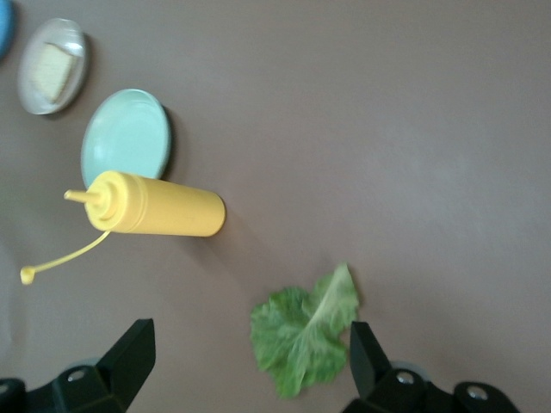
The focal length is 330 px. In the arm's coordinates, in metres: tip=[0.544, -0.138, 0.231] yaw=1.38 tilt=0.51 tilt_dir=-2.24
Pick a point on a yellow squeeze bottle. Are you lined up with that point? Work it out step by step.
Yellow squeeze bottle: pixel (155, 205)
Where the gripper would land: (360, 281)
Gap right in the image ~ -0.183 m
Gap up in the image ~ 0.085 m
Image right, in the arm's axes = (cos(yaw), sin(yaw)) = (cos(1.38), sin(1.38)) = (0.190, 0.982)
Image up, in the arm's axes = (-sin(yaw), cos(yaw)) = (-0.982, 0.190)
Move = gap right * image right + gap up * image up = -0.183 * (0.190, 0.982) + 0.085 * (-0.982, 0.190) = (-0.118, -0.164) m
Target = tip + move = (0.544, -0.138) + (-0.118, -0.164) = (0.426, -0.302) m
Distance to move = sqrt((-0.118)**2 + (-0.164)**2) = 0.202 m
Lined up (within 0.02 m)? 0.202 >= 0.02, so no
